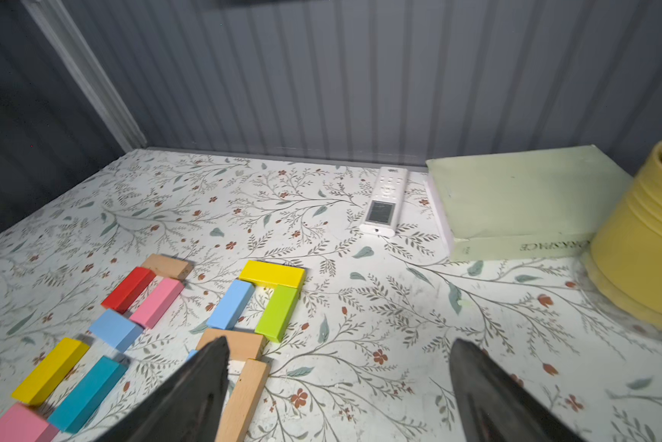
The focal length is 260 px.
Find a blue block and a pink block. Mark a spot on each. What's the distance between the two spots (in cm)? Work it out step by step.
Blue block: at (85, 398), depth ≈ 26.6 cm
Pink block: at (169, 288), depth ≈ 35.3 cm
Difference in the image plane ≈ 8.6 cm
Depth difference = 35.3 − 26.6 = 8.7 cm
Distance = √(difference in the image plane² + depth difference²) = √(8.6² + 8.7²) = 12.2 cm
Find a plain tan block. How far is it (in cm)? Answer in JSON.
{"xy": [238, 414], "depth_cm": 24.4}
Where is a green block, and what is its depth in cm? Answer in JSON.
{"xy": [281, 305], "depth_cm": 31.8}
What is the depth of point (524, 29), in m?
0.365
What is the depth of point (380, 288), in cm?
33.5
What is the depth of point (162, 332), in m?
0.325
